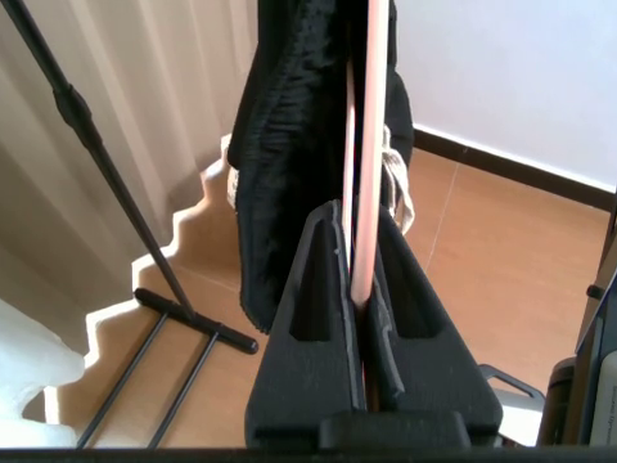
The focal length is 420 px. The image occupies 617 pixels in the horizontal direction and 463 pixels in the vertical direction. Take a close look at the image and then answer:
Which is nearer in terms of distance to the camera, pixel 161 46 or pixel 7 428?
pixel 7 428

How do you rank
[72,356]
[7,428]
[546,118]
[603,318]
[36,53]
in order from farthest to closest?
[546,118], [72,356], [7,428], [36,53], [603,318]

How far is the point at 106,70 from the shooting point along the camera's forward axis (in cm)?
81.6

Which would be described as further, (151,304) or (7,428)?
(151,304)

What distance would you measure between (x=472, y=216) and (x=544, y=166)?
345mm

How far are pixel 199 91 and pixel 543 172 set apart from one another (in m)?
1.259

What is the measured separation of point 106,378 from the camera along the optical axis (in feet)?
3.842

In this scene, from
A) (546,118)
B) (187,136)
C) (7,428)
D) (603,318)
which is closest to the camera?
(603,318)

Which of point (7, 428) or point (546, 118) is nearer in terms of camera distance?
point (7, 428)

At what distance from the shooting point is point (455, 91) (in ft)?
4.948

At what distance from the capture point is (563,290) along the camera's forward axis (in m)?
1.345

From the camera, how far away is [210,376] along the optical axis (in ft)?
3.919

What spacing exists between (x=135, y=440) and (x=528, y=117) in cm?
159.1

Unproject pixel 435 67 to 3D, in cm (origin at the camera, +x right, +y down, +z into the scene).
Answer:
(45.3, -58.9, 147.4)

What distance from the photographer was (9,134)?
74.0 centimetres

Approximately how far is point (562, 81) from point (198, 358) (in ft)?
4.622

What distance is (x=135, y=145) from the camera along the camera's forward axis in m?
0.967

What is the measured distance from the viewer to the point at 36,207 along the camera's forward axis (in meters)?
0.857

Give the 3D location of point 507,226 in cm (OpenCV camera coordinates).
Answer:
(72.5, -1.7, 149.9)

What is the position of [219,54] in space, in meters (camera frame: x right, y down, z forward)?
(-0.227, -0.448, 1.047)

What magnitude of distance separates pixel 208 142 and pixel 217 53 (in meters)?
0.245

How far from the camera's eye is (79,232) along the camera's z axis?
975mm

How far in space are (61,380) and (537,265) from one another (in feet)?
4.627
